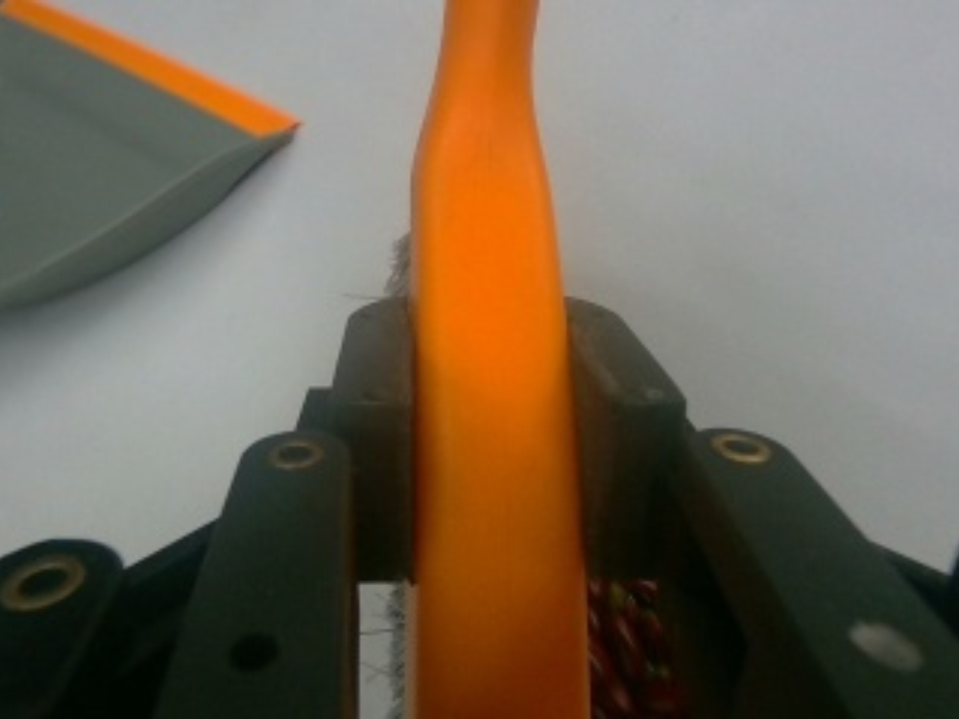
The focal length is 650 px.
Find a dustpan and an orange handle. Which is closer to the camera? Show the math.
Dustpan: pixel (19, 148), depth ≈ 25.6 cm
Orange handle: pixel (498, 582), depth ≈ 7.9 cm
Compare the depths: 7.9 < 25.6
Answer: orange handle
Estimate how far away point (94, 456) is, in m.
0.20
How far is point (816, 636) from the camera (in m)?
0.05
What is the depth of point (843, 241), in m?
0.18
